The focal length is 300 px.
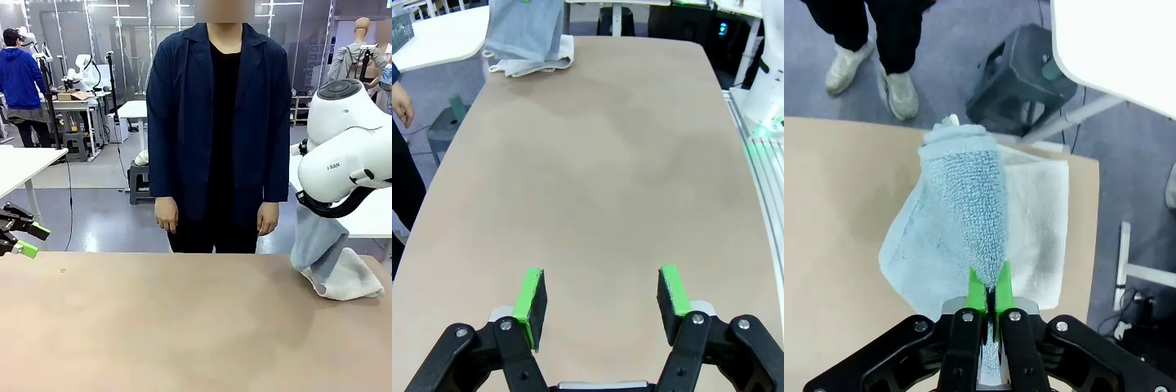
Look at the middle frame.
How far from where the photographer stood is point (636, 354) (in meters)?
0.332

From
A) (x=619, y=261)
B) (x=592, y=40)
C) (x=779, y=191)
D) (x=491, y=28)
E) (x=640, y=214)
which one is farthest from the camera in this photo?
(x=592, y=40)

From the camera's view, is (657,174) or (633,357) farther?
(657,174)

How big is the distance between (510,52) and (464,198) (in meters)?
0.343

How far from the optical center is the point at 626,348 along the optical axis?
33.7cm

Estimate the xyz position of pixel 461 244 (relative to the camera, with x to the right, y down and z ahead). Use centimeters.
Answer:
(-20.1, 7.5, 43.8)

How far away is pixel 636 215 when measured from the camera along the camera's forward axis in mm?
452

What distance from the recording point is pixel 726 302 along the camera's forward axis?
0.360 metres

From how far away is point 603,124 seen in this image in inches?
22.80

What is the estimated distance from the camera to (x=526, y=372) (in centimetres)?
7.5

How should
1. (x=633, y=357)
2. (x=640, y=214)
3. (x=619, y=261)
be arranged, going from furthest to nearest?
(x=640, y=214) → (x=619, y=261) → (x=633, y=357)

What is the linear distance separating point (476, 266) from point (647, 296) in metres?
0.251

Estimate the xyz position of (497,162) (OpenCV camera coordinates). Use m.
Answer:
(-0.171, -0.064, 0.537)

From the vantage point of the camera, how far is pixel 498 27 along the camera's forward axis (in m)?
0.564

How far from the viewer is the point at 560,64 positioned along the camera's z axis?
27.83 inches

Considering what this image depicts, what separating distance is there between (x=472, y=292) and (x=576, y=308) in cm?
15.3

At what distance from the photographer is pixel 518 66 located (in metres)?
0.720

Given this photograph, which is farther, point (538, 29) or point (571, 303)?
point (538, 29)

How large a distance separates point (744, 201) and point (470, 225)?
0.457 metres

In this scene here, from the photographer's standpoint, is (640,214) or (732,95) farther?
(732,95)

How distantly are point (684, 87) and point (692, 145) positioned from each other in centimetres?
20.2

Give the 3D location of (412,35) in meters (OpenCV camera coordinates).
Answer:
(-0.840, -0.763, 1.090)

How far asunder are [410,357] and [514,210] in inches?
11.34
